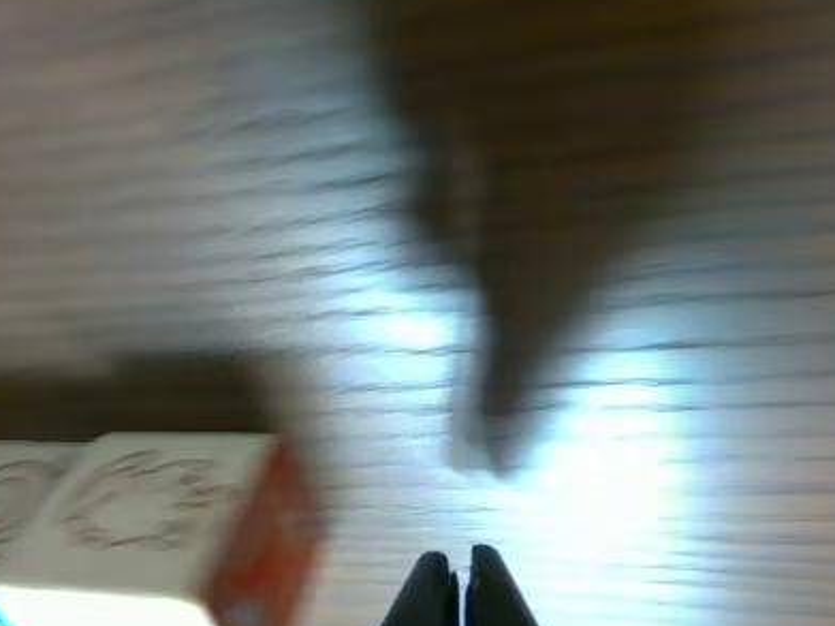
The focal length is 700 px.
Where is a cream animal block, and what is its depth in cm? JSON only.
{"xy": [150, 575], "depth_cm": 8.3}
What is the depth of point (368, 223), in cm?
8.1
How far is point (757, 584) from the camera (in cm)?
10.8
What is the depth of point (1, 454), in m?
0.11
